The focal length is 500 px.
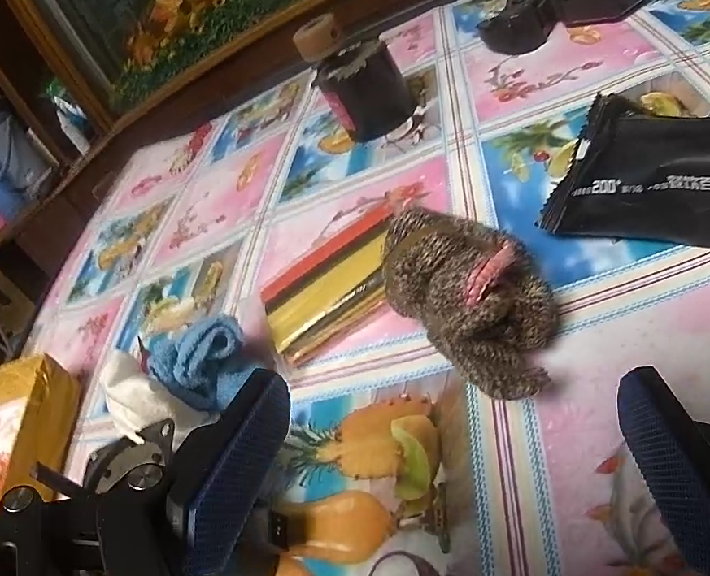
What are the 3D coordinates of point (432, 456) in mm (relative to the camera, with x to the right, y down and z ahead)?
(25, 60, 169)

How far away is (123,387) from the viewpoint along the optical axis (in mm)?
207

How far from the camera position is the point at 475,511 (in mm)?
147

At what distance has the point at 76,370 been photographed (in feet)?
1.220

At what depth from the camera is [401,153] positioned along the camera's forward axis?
0.311 meters

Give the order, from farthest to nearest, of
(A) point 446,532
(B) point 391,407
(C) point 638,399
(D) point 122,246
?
(D) point 122,246 > (B) point 391,407 > (A) point 446,532 > (C) point 638,399

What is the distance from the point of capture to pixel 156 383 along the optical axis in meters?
0.206

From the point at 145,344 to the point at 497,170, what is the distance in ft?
0.853

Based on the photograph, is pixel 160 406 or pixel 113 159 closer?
pixel 160 406

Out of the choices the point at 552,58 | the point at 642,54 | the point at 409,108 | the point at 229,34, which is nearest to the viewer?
the point at 642,54

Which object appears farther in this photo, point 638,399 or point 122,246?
point 122,246

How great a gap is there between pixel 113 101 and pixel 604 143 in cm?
156.3

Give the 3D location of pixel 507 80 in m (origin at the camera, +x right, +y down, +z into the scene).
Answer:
(0.101, -0.141, 0.307)

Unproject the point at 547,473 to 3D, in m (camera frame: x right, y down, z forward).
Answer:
(0.058, 0.060, 0.141)

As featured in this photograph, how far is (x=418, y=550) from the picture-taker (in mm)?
149

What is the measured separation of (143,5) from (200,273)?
4.000 ft

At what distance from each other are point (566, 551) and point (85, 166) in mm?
1621

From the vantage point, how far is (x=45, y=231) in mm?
1475

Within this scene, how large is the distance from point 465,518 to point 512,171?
172 mm

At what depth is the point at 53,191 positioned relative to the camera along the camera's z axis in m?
1.380

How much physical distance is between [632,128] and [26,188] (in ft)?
5.965

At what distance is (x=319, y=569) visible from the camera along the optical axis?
6.37 inches

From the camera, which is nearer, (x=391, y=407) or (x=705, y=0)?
(x=391, y=407)
